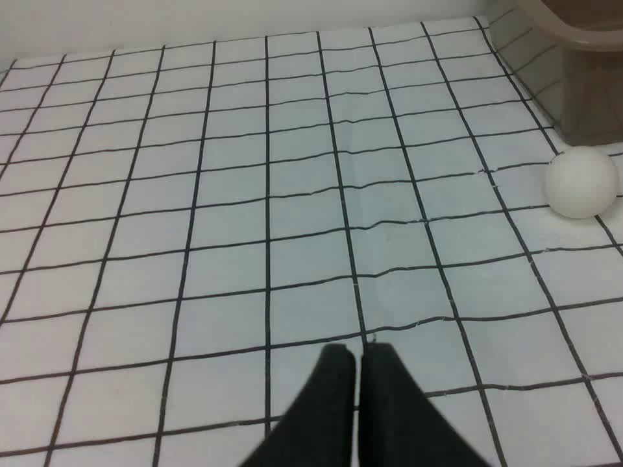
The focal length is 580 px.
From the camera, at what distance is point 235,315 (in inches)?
12.01

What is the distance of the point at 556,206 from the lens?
32.2cm

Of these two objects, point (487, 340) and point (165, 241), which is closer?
point (487, 340)

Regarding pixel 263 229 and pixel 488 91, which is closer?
pixel 263 229

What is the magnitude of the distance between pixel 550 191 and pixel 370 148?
0.411 feet

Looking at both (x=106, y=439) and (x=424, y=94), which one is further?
(x=424, y=94)

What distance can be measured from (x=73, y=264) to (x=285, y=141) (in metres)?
0.16

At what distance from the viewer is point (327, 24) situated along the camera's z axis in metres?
0.54

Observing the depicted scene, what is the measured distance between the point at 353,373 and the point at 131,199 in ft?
1.03

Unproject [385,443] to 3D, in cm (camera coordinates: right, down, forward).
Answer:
(1.0, 2.8, 7.9)

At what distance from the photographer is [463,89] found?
0.44 metres

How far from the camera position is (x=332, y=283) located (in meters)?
0.31

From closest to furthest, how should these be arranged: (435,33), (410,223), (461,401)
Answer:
(461,401)
(410,223)
(435,33)

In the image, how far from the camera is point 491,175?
0.36m

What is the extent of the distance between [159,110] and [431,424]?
1.396 feet

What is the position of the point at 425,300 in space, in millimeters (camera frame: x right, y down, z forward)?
(58, 34, 295)

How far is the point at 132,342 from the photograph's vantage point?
30.0cm

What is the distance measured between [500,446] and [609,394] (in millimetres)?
55

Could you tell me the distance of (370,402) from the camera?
9.4 centimetres

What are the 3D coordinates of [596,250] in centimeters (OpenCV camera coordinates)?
(15.1, 0.9, 30.5)

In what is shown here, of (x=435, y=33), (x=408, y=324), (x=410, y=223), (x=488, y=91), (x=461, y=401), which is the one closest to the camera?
(x=461, y=401)

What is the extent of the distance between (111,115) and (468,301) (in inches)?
12.66

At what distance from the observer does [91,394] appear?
11.02 inches
